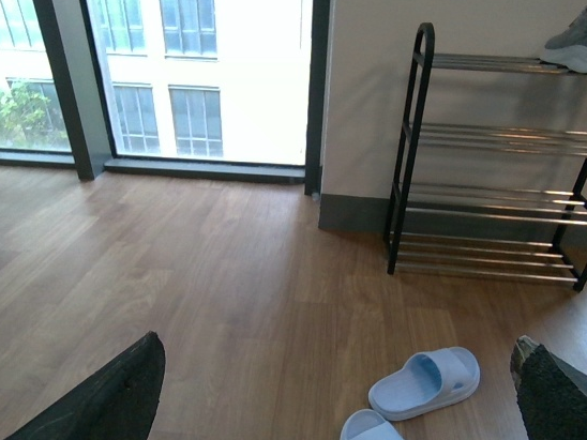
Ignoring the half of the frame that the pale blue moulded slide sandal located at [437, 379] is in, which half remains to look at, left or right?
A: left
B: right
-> A
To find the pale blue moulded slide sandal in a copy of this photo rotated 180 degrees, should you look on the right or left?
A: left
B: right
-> A
